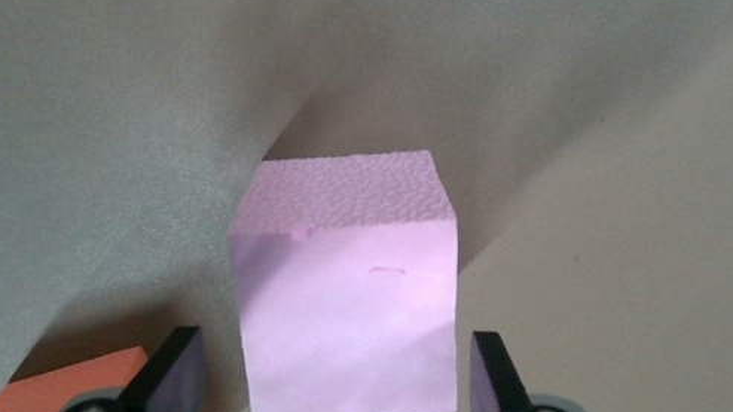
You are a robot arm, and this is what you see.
Which is closer, the end pink block at pixel (344, 243) or the orange block at pixel (30, 402), to the gripper fingertips?
=> The end pink block.
